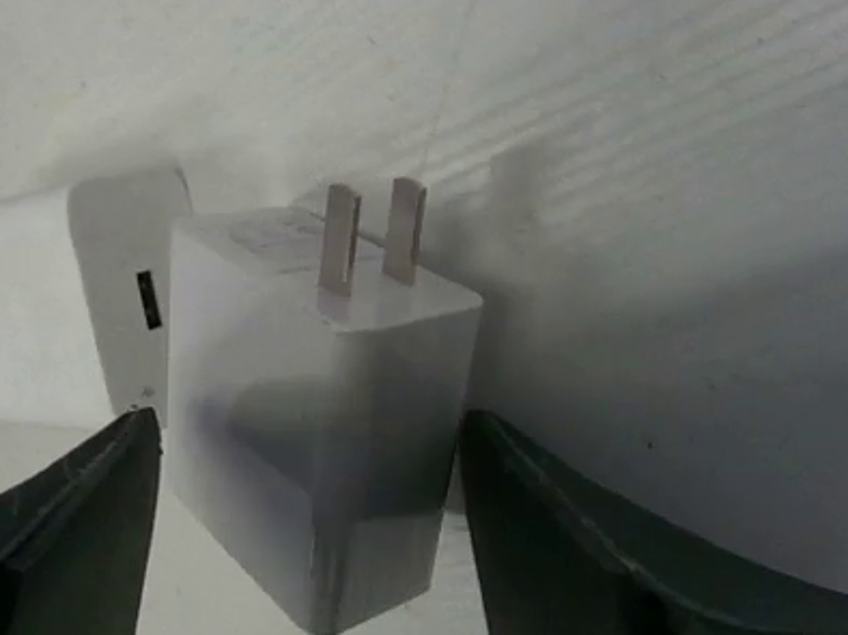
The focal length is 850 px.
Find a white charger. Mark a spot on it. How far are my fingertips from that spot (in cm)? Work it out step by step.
Where the fingertips would meet: pixel (310, 432), depth ≈ 14.9 cm
White charger: pixel (323, 349), depth ≈ 11.8 cm
Ahead = object depth − fingertip depth = 11.8 − 14.9 = -3.1 cm
Right of the fingertips ≈ 0.2 cm
Down from the fingertips ≈ -1.5 cm
Distance = √(ahead² + right² + down²) = √((-3.1)² + 0.2² + (-1.5)²) = 3.4 cm
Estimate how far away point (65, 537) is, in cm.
9.4
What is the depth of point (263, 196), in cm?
17.1
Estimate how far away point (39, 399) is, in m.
0.188
